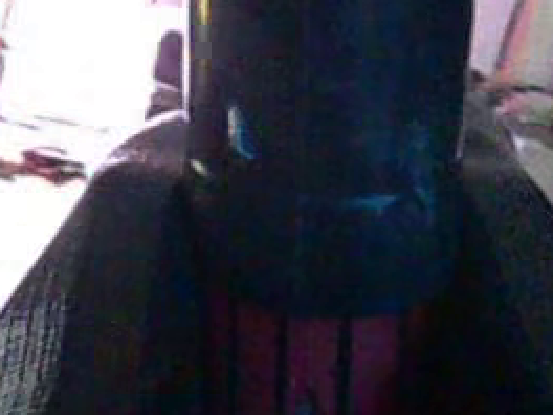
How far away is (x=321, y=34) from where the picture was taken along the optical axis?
2.40 inches

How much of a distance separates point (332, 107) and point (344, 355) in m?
0.020

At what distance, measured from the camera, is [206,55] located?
2.61 inches

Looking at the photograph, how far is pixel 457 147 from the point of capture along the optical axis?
0.069 meters

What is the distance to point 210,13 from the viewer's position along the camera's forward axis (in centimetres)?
6.5

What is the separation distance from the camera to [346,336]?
0.227 feet

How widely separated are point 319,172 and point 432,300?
0.015m

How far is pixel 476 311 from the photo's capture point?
6.7 cm

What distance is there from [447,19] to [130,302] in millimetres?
32

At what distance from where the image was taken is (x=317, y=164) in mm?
64

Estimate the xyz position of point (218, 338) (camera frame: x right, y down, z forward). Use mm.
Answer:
(-5, 11, 73)

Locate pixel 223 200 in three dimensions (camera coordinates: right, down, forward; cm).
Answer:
(-0.4, -0.1, 6.8)

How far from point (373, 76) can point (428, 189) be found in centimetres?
1.0

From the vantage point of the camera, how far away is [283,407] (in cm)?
7.3

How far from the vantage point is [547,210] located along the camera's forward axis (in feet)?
0.234

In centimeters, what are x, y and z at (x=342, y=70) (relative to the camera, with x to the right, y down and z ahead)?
(0.5, -1.0, 6.2)

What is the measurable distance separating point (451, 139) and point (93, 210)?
0.101 ft
